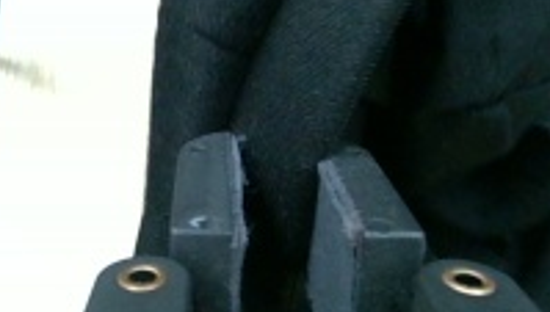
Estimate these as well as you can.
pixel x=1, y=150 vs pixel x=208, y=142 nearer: pixel x=208, y=142
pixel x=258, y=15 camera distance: 3.9 in
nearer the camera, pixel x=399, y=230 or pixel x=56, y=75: pixel x=399, y=230
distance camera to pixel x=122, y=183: 12.4 in
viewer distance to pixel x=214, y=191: 3.3 in
